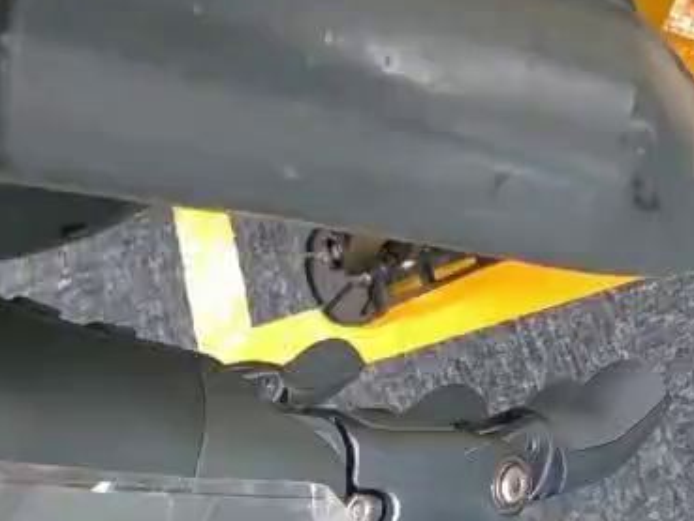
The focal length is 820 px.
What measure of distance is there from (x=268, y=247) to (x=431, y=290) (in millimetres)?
167

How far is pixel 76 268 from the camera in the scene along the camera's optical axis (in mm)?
862

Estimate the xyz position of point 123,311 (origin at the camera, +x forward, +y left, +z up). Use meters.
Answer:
(0.839, 0.216, -0.048)

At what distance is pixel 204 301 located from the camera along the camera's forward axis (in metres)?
0.795

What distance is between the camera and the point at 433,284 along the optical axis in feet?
2.232

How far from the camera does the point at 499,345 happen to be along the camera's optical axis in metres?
0.663

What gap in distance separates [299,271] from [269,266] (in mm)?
32

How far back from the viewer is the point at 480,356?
66.9 centimetres

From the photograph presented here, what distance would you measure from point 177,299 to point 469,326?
0.295 meters

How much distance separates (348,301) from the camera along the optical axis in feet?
2.329

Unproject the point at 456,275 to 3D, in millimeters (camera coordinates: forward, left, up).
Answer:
(668, -91, -12)

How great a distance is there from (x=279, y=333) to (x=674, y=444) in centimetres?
35.2

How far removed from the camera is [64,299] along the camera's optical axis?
866 mm

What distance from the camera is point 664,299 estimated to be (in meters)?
0.605

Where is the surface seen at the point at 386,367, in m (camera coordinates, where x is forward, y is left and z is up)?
(0.704, -0.036, -0.090)

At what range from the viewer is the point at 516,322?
0.658 metres
